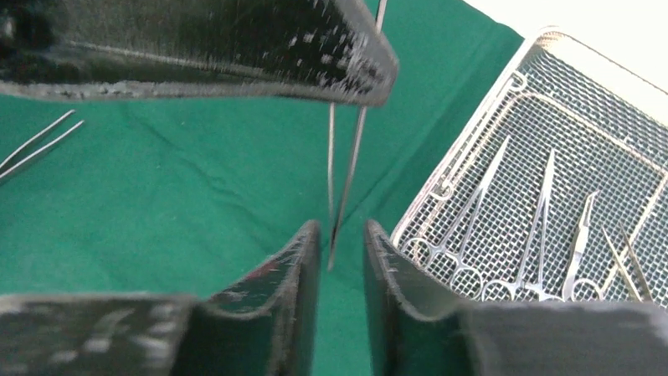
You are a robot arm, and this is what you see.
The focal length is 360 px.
Question: How far does the green cloth at [180, 188] sit to either side of the jaws, in inches? A rough figure will do. Positive means right.
Answer: -6

Question: How far are you from the tweezers at [15, 164]? Measure from the fingertips. [inches] A rough figure will do.
Answer: 15

Question: How much approach distance remains between the fingertips and the green cloth at [180, 188], in inches? A rough figure will do.
Answer: 5

